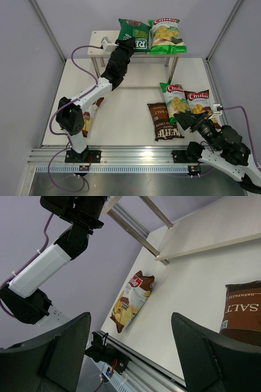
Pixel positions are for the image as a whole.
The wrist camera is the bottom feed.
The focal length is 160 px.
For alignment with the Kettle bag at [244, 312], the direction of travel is right.
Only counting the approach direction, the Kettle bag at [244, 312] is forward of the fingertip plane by 9.3cm.
